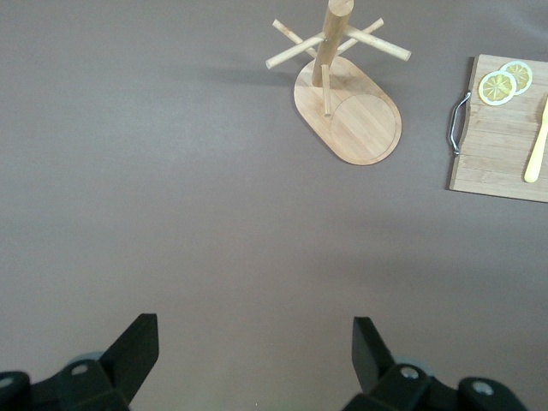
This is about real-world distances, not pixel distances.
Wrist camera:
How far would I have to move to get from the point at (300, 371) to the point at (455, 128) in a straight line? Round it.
0.56 m
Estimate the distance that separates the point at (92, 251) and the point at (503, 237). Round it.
0.80 m
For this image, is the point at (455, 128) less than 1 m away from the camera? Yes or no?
Yes
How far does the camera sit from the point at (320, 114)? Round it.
0.60 m
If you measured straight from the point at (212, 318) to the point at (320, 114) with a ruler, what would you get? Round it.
0.45 m
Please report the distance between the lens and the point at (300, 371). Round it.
0.67 m
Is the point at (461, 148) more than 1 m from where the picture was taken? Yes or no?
No
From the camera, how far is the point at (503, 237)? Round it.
0.62 m
